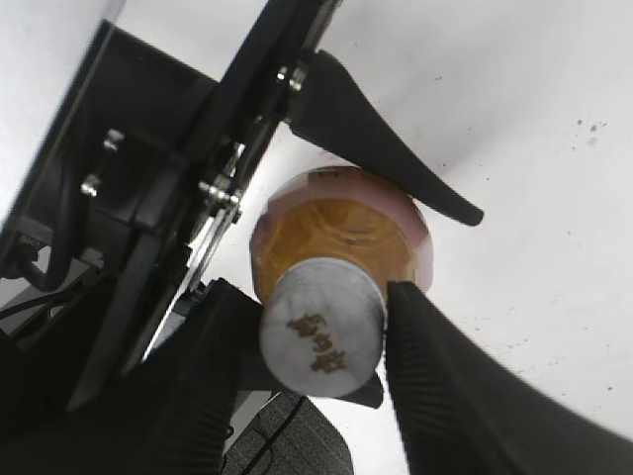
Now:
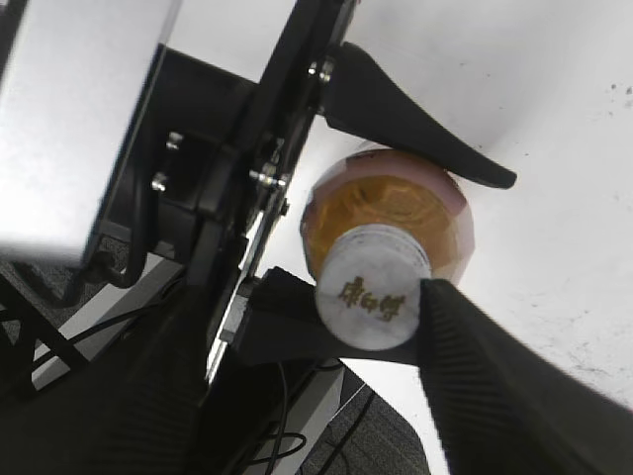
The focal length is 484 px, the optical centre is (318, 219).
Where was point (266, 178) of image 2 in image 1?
[218, 192]
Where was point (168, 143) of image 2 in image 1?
[106, 142]
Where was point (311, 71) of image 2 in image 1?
[280, 76]
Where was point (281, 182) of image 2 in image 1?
[234, 198]
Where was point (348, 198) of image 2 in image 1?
[306, 218]
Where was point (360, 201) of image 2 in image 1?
[319, 222]
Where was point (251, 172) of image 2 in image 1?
[201, 184]
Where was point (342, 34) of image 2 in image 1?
[318, 38]
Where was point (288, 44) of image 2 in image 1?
[257, 43]
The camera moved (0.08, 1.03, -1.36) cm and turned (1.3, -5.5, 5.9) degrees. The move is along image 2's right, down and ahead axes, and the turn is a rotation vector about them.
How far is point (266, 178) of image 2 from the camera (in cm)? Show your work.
Same point in image 1: (218, 192)
Lens distortion: small
With the camera's turn undone = (218, 192) rotated by (-1.3, 5.5, -5.9) degrees = (264, 211)
Shift in y = 211 - 178 = 33 px
Pixels from centre = 211 - 219 = -8 px
Depth = (focal length · move down - pixels from centre · move ahead) / shift = (484 · 1.03 - (-8) · (-1.36)) / 33 = (498.52 - 10.88) / 33 = 487.64 / 33 = 14.8 cm
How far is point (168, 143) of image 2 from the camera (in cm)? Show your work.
Same point in image 1: (106, 142)
Lens distortion: small
With the camera's turn undone = (106, 142) rotated by (-1.3, 5.5, -5.9) degrees = (154, 175)
Shift in y = 175 - 143 = 32 px
Pixels from centre = 175 - 219 = -44 px
Depth = (focal length · move down - pixels from centre · move ahead) / shift = (484 · 1.03 - (-44) · (-1.36)) / 32 = (498.52 - 59.84) / 32 = 438.68 / 32 = 13.7 cm
